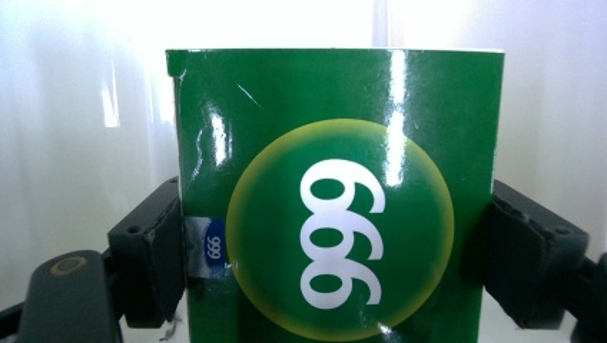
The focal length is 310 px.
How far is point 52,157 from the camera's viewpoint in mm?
173

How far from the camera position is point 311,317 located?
79mm

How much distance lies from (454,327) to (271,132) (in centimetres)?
7.0

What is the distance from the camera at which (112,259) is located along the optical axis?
0.215 feet

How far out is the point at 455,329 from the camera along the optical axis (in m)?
0.08

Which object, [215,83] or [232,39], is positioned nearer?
[215,83]

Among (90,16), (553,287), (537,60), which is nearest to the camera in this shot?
(553,287)

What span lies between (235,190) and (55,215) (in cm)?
16.2

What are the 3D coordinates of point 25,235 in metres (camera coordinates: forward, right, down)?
(0.174, -0.156, 0.036)

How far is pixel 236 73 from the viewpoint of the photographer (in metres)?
0.07

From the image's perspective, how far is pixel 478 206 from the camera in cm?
7.7

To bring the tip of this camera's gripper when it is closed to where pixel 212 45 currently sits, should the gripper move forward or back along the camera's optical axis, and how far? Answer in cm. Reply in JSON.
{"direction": "forward", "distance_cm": 7.0}

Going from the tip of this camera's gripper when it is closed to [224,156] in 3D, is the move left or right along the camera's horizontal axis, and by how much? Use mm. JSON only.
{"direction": "left", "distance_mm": 28}

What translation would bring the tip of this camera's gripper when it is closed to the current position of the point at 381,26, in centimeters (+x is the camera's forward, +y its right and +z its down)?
(9.2, 4.3, -10.2)

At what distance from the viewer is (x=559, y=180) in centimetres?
24.8

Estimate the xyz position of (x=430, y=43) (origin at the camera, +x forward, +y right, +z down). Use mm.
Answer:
(212, 87, -88)

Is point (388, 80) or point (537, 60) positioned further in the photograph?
point (537, 60)

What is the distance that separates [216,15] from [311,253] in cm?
16.3

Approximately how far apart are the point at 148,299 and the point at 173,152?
13.0 cm

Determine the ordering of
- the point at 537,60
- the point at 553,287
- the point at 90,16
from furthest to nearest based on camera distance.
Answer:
the point at 537,60 > the point at 90,16 > the point at 553,287

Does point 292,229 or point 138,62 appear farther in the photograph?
point 138,62

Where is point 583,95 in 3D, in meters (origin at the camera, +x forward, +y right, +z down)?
(0.244, 0.222, -0.060)

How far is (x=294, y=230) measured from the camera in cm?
7.6

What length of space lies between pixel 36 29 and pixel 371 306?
0.699 ft

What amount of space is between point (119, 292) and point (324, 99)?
0.205ft

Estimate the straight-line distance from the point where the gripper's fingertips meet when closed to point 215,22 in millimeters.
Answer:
132

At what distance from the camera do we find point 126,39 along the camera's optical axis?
6.87 inches
